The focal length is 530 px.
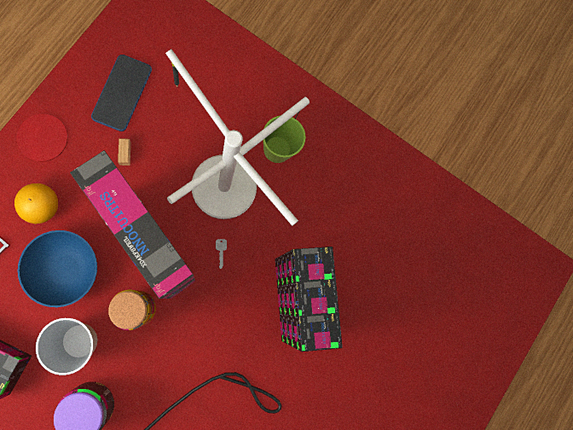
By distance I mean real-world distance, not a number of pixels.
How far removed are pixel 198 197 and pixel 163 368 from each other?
315 mm

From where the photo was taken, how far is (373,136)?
3.536 feet

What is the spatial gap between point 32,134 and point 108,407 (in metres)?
0.511

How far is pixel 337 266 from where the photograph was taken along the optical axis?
1025mm

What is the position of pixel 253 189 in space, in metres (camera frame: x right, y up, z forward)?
(-0.062, 0.048, 1.008)

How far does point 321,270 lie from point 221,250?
0.251 m

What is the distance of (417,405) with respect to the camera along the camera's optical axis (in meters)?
1.008

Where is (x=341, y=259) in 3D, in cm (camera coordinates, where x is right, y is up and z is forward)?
(10.4, -8.6, 102.8)

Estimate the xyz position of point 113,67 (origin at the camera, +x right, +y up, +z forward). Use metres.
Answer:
(-0.332, 0.283, 1.008)

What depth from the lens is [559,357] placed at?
5.653ft

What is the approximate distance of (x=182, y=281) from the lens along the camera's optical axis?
696mm

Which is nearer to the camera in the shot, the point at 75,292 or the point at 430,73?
the point at 75,292

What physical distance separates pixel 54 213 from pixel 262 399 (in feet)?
1.640

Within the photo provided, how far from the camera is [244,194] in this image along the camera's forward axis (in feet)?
3.294

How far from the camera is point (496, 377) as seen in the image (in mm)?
1040

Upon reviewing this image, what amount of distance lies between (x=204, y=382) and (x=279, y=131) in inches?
18.55

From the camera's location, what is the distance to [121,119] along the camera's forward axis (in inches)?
39.18

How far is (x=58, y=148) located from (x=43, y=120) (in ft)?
0.198

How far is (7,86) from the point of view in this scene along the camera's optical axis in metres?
1.582
